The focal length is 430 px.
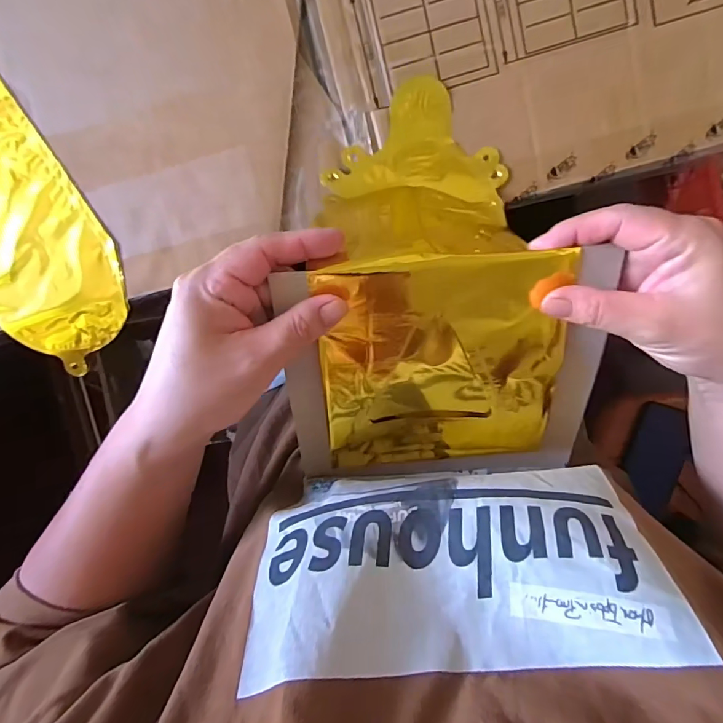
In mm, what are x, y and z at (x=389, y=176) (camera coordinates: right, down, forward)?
(19, -124, 292)

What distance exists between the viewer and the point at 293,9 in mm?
284

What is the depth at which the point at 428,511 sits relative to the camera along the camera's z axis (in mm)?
237

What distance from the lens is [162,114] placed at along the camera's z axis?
0.977 ft

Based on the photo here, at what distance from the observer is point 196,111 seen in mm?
295

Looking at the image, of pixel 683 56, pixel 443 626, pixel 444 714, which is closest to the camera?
pixel 444 714

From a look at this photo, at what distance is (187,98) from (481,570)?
1.123ft

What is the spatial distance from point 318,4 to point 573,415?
0.316m

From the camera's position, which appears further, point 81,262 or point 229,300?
point 81,262

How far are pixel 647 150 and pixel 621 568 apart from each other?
25.9cm

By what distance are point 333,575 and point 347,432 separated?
0.282 ft

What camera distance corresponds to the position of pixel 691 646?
0.181 metres

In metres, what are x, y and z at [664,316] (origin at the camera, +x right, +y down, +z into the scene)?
(0.151, -0.022, 0.216)

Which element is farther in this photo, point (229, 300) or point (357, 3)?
point (357, 3)

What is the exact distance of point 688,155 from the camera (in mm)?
288

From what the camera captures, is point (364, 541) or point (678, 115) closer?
point (364, 541)

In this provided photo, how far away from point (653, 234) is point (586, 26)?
163mm

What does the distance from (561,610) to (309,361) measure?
0.174 m

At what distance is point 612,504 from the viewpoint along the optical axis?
241 mm

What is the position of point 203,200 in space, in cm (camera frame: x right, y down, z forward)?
(-11.0, -11.3, 30.3)

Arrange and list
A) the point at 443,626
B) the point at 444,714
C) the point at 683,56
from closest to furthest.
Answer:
the point at 444,714 < the point at 443,626 < the point at 683,56

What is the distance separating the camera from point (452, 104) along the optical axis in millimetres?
288

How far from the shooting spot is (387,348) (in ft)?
0.807
